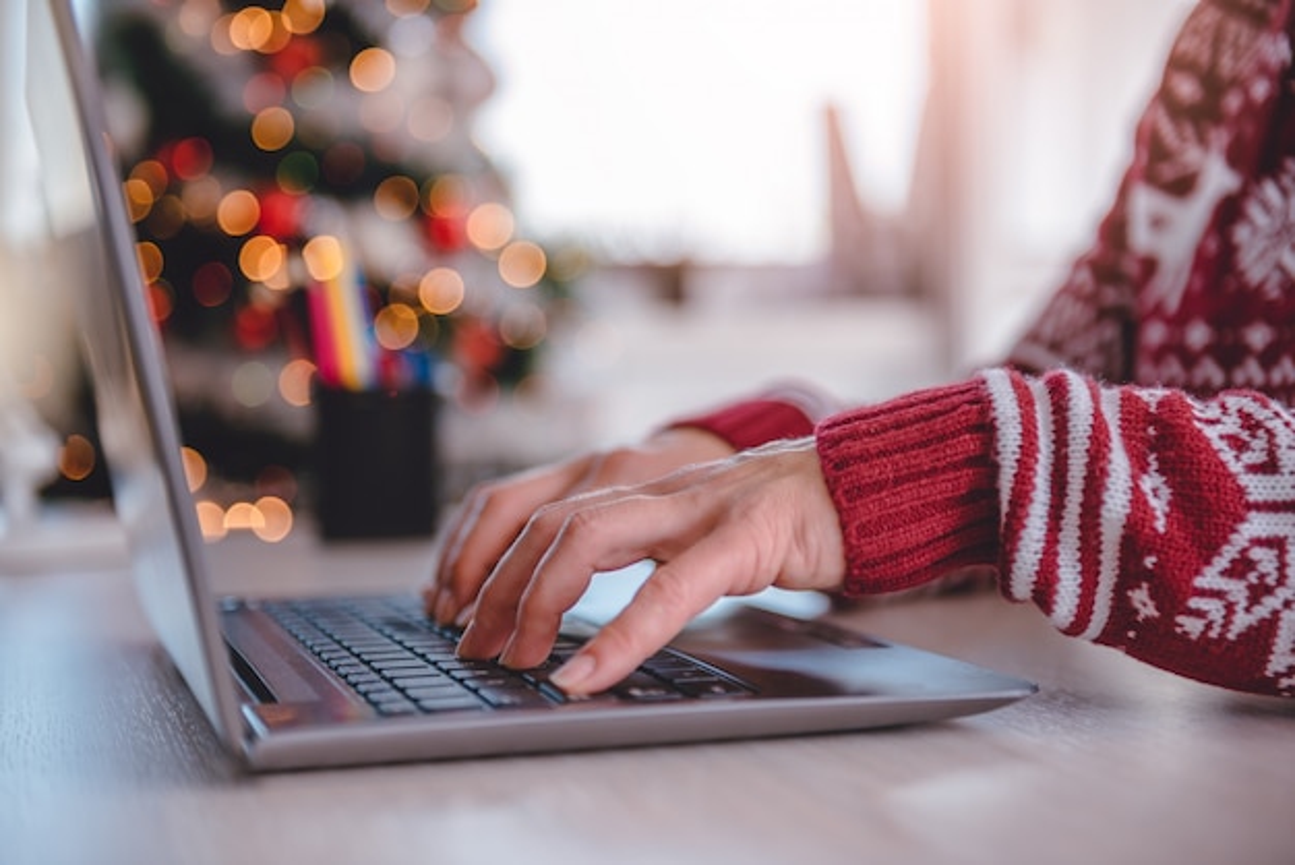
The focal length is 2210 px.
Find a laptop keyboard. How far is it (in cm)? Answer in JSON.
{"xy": [456, 681], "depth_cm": 72.6}
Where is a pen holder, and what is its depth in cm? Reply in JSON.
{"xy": [375, 462], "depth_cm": 138.1}
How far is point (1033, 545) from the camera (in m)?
0.74
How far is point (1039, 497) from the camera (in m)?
0.75
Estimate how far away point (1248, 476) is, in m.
0.75
